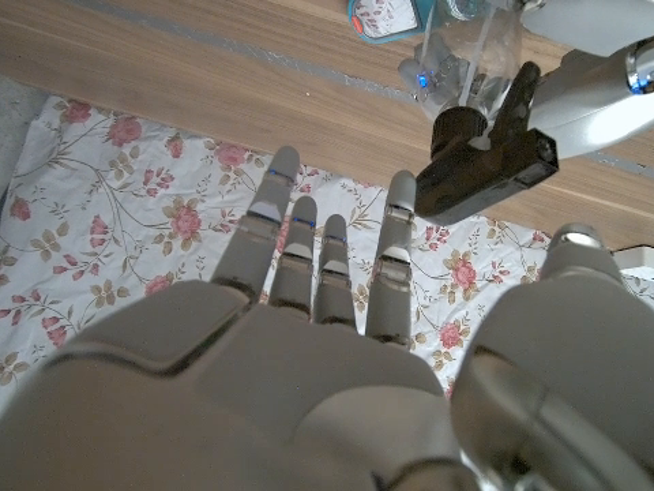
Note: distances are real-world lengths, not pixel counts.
Question: How far off is the point at (91,222) from the point at (42,266)? Roughly is fine.
Answer: 102 millimetres.

Question: How far off is the point at (91,198) from the point at (134,111)? Roughly is fine.
Answer: 174 millimetres.

Question: How far off is the point at (232,214) from the point at (60,308)? Roughly is fine.
Answer: 331 millimetres.

Question: i need the depth for the point at (119,168)
Roughly is fine.
Answer: 667 millimetres.

Question: How far away does the point at (232,214) sit from the point where this was shot? Roughly is fine.
Answer: 654 millimetres.

